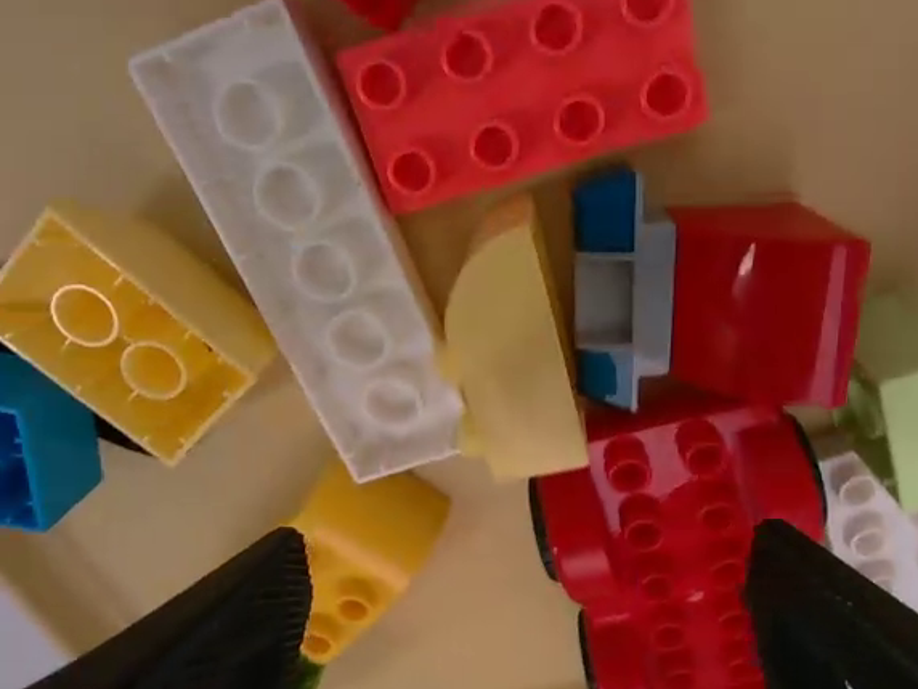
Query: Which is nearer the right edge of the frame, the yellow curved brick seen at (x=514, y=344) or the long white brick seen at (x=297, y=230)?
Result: the yellow curved brick
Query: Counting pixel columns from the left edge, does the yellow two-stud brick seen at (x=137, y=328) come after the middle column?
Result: no
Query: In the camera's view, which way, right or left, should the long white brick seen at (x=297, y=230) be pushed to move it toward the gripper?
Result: right
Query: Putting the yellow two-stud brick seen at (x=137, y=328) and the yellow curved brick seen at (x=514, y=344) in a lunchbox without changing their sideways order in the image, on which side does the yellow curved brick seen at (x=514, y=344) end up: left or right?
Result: right
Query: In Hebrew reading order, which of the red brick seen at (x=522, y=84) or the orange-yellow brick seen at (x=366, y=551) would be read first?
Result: the red brick
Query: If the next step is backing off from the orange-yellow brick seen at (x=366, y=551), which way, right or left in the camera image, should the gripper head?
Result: right
